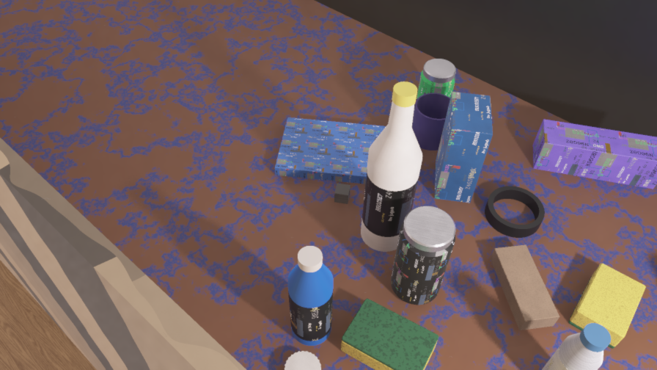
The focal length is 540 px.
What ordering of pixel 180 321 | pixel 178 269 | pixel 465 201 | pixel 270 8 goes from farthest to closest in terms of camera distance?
pixel 270 8
pixel 465 201
pixel 178 269
pixel 180 321

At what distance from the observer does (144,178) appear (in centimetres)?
97.2

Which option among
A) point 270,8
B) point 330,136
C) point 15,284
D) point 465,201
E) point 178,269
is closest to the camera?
point 178,269

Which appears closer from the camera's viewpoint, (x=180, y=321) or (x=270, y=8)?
(x=180, y=321)

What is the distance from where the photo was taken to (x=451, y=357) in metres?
0.76

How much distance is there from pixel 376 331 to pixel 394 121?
287 millimetres

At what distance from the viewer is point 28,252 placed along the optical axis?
70.4 centimetres

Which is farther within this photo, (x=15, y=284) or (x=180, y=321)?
(x=15, y=284)

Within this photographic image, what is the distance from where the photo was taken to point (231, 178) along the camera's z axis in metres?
0.97

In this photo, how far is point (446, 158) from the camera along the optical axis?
2.870ft

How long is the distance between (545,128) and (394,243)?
366mm

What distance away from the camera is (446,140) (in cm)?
88.3

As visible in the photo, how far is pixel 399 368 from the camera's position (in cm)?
70.7

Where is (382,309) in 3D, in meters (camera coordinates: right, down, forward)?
(0.076, 0.176, 0.763)

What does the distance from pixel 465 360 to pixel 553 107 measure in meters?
0.74

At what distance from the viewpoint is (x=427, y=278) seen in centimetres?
75.0

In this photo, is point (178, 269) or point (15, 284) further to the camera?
point (15, 284)

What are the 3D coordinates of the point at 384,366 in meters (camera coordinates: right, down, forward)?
(0.075, 0.242, 0.719)

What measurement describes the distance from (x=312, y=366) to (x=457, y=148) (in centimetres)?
39.9

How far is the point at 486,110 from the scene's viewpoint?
2.817 ft

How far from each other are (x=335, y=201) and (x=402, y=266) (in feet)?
0.73

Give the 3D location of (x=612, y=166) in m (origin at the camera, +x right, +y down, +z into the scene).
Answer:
(0.504, -0.033, 0.956)

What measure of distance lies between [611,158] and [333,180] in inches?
19.28
